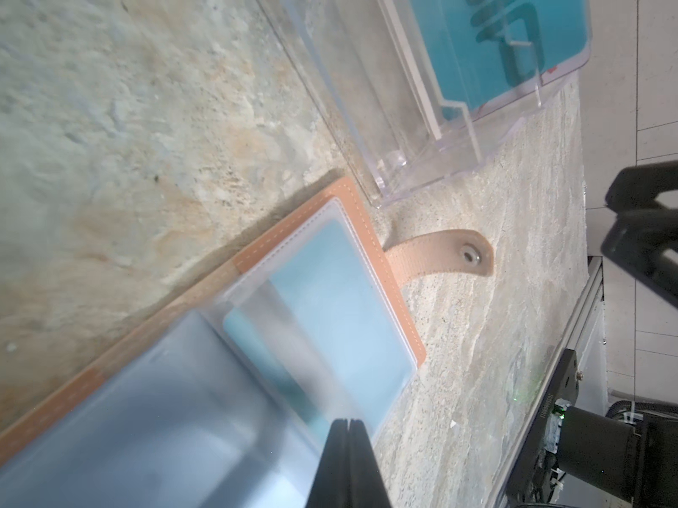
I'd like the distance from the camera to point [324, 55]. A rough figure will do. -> 11 centimetres
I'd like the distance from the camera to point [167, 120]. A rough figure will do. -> 8 centimetres
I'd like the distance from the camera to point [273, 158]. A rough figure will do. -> 10 centimetres
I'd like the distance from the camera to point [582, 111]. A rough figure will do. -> 41 centimetres
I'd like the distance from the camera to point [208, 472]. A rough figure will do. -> 9 centimetres
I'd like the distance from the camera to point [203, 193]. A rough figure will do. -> 9 centimetres
